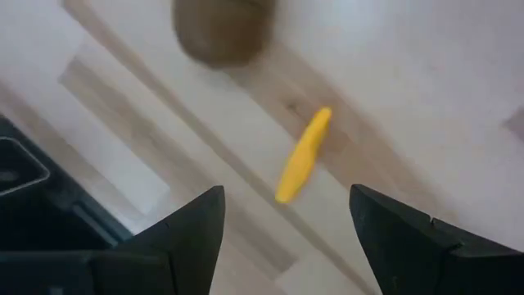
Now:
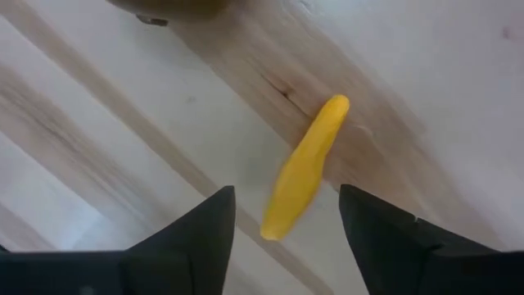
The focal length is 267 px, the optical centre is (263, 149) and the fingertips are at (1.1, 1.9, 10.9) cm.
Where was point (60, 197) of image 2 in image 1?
[145, 175]
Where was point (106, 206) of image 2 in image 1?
[174, 182]
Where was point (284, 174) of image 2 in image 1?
[289, 156]
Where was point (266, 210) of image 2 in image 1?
[279, 182]
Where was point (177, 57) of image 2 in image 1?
[225, 86]
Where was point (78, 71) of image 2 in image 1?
[164, 97]
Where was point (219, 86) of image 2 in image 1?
[250, 103]
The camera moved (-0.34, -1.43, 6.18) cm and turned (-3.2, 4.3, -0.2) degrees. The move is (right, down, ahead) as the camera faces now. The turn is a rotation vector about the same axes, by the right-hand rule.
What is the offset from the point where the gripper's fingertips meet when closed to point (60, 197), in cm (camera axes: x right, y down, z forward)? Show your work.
In image 1: (145, 175)
Lens distortion: small
Corrected for the turn = (145, 175) rotated by (3.2, -4.3, 0.2) degrees = (121, 160)
Shift in x = 121 - 60 = 61 px
Pixels from centre = 121 - 263 = -142 px
Depth = (focal length * move right - pixels from centre * move ahead) / shift = (267 * (-0.34) - (-142) * 6.18) / 61 = (-90.78 - (-877.56)) / 61 = 786.78 / 61 = 12.9 cm
Right of the camera = (x - centre x) * depth / focal length = (60 - 263) * 12.9 / 267 = -9.8 cm
Down from the camera = (y - centre y) * depth / focal length = (197 - 149) * 12.9 / 267 = 2.3 cm
Offset = (right, down, depth) - fingertips = (-9.8, 2.3, 12.9) - (1.1, 1.9, 10.9) = (-10.9, 0.4, 2.0) cm
Between the fingers? no
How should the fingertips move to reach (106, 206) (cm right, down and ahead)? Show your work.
In image 1: (174, 182)
Lens distortion: small
Corrected for the turn = (174, 182) rotated by (3.2, -4.3, 0.2) degrees = (152, 167)
Shift in x = 152 - 106 = 46 px
Pixels from centre = 152 - 263 = -111 px
Depth = (focal length * move right - pixels from centre * move ahead) / shift = (267 * (-0.34) - (-111) * 6.18) / 46 = (-90.78 - (-685.98)) / 46 = 595.2 / 46 = 12.9 cm
Right of the camera = (x - centre x) * depth / focal length = (106 - 263) * 12.9 / 267 = -7.6 cm
Down from the camera = (y - centre y) * depth / focal length = (206 - 149) * 12.9 / 267 = 2.8 cm
Offset = (right, down, depth) - fingertips = (-7.6, 2.8, 12.9) - (1.1, 1.9, 10.9) = (-8.7, 0.9, 2.0) cm
Between the fingers? no
